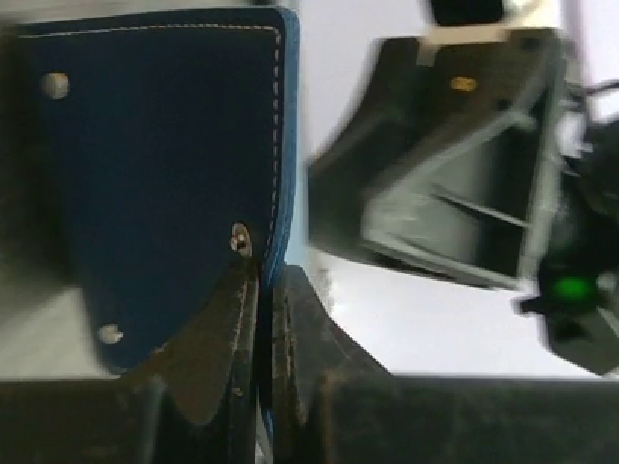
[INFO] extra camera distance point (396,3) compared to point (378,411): 0.687 meters
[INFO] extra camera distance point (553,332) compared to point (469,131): 0.133 meters
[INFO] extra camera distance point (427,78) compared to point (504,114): 0.053 meters
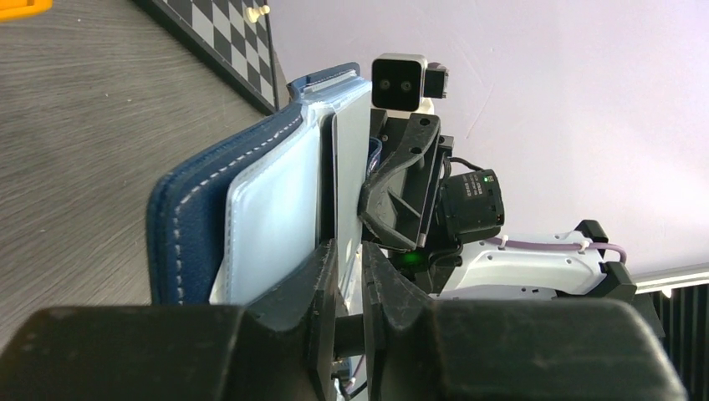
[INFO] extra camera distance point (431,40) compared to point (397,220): 0.419 meters
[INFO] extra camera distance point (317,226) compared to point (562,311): 0.100 meters
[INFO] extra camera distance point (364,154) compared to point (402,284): 0.084 meters
